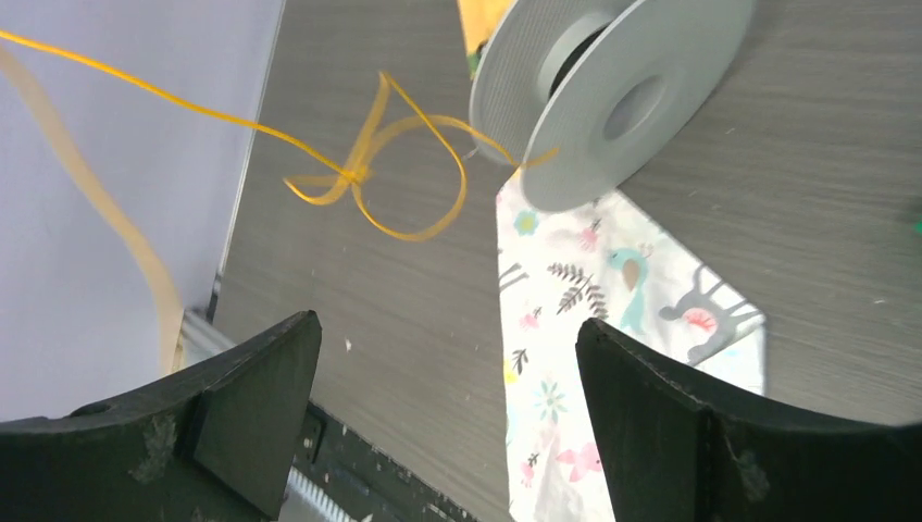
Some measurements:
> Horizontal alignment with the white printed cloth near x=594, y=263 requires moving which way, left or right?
Right.
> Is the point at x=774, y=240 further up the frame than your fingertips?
Yes.
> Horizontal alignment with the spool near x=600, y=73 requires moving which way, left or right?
Right.
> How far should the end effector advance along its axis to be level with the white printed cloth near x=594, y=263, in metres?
0.205 m.
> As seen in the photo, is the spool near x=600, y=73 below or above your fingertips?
Above.
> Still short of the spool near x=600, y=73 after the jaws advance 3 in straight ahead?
Yes.
